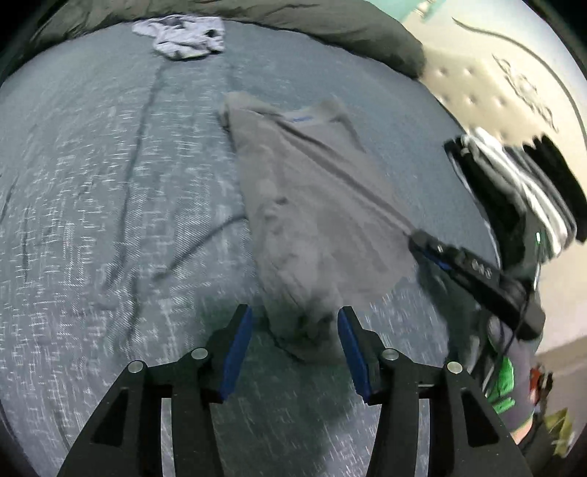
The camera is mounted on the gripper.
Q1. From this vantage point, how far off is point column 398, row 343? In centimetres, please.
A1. about 20.2cm

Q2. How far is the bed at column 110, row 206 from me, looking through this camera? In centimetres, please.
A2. about 14.4cm

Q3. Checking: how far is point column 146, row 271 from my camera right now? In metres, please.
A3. about 0.143m

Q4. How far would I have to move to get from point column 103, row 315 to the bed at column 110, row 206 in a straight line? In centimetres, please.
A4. about 9.1cm

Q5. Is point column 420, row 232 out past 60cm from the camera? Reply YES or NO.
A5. NO

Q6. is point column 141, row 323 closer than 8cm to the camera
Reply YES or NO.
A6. NO

